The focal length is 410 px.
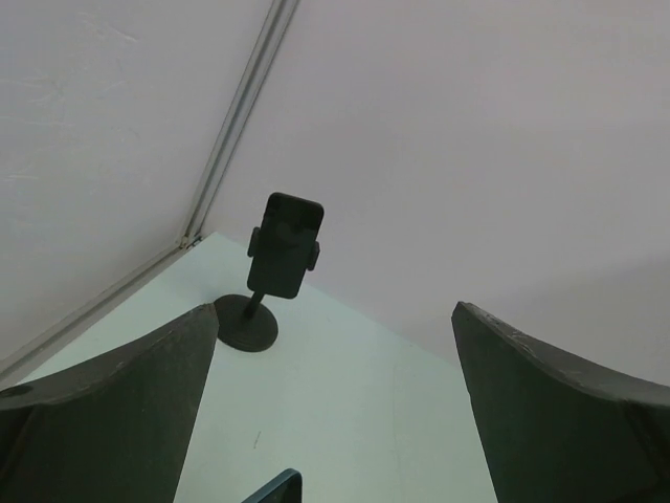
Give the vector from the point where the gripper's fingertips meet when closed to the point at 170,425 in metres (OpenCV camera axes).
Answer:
(-0.043, 0.028, -0.040)

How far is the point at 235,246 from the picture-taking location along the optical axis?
80.7 cm

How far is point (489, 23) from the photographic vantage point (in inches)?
24.35

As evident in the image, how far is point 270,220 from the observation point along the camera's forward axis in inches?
20.89

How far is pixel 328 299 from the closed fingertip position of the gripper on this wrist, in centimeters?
67.5

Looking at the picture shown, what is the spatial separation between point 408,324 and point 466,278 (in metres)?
0.149

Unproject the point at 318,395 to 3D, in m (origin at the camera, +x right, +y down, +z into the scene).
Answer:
(-0.029, 0.203, 0.592)

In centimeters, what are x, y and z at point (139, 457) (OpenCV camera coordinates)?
(-4.6, 4.7, 9.4)

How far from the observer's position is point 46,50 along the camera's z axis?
0.335 meters

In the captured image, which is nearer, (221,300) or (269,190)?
(221,300)

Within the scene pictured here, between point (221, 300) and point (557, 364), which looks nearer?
point (557, 364)

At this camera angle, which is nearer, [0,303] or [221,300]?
[0,303]

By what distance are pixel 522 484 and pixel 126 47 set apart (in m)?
0.496

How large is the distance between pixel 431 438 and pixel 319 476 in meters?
0.226

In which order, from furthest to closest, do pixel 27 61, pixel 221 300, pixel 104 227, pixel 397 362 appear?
pixel 397 362, pixel 221 300, pixel 104 227, pixel 27 61

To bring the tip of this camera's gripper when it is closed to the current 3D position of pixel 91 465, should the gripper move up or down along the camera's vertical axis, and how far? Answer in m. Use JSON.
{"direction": "down", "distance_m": 0.022}

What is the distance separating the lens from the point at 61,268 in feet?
1.595

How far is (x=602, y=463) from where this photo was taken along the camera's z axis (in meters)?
0.063

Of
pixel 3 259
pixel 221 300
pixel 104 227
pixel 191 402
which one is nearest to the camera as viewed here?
pixel 191 402

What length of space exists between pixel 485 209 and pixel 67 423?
72.6cm

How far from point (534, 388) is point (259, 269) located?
1.642 feet

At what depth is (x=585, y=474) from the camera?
68 millimetres

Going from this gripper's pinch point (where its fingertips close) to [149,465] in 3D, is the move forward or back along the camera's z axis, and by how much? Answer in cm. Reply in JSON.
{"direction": "back", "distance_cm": 5.1}

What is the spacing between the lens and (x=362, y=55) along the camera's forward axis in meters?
0.663

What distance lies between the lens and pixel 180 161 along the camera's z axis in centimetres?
64.9

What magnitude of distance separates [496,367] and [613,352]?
33.48 inches

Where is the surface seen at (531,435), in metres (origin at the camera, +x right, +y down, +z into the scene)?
(0.041, 0.038, 0.086)
